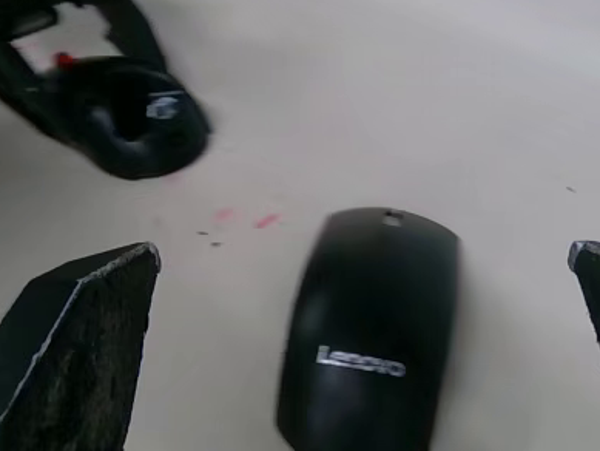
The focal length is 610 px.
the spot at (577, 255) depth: 4.0 inches
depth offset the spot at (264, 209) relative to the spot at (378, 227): 1.4 inches
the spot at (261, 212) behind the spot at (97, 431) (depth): 7.3 inches
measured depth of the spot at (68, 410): 2.7 inches
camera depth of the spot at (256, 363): 8.2 inches
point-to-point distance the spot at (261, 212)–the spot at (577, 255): 6.7 inches
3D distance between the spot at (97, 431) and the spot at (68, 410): 0.3 inches
